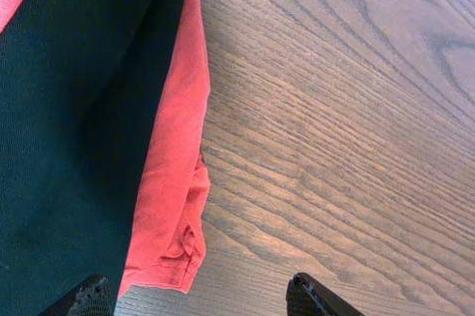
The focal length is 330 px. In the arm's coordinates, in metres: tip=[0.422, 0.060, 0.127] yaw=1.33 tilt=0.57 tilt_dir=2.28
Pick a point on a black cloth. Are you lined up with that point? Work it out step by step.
Black cloth: pixel (8, 188)
Spot straight below the gripper: (132, 228)
Offset right in the picture ≈ -0.068 m
Offset up in the picture ≈ 0.026 m
Picture right, in the arm's axes = (cos(yaw), sin(yaw)) = (cos(1.33), sin(1.33)) = (0.238, 0.971)
Picture up, in the arm's axes = (-sin(yaw), cos(yaw)) = (-0.971, 0.238)
Move = offset right · picture right + offset up · picture up = -0.068 · (0.238, 0.971) + 0.026 · (-0.971, 0.238) = (-0.041, -0.060) m
Goal = tip + move = (0.422, 0.060) + (-0.041, -0.060) = (0.381, 0.000) m
Length of the move = √((-0.041)² + (-0.060)²) = 0.073 m
Lined up (within 0.02 m)? 0.073 ≥ 0.02, so no
